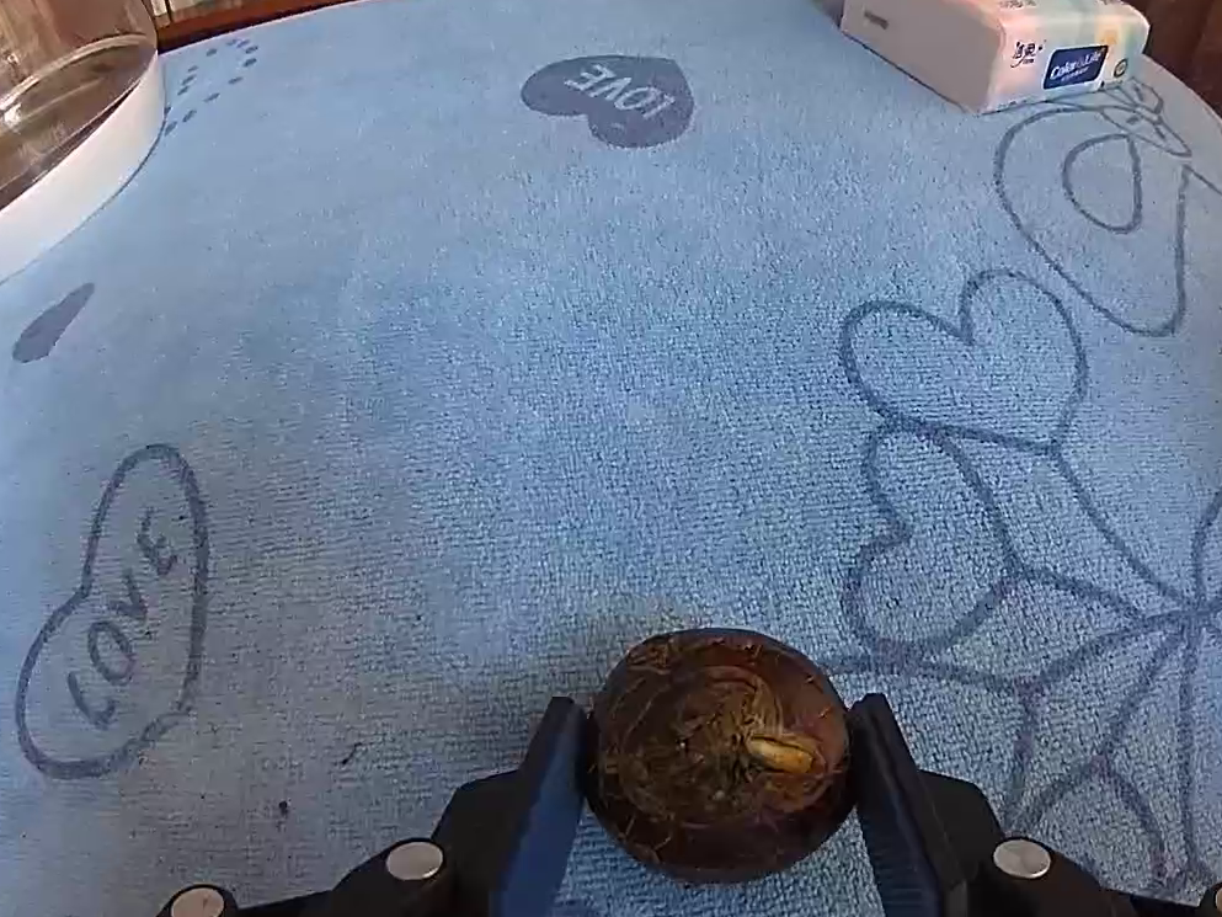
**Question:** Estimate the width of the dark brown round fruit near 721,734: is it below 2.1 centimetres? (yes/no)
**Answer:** no

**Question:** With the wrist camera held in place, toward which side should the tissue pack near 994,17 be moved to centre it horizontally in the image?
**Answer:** left

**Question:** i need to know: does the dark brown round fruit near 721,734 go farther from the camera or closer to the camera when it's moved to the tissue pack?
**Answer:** farther

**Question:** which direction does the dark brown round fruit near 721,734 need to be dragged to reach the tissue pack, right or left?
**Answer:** right

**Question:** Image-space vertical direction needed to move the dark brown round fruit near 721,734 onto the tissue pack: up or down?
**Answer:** up

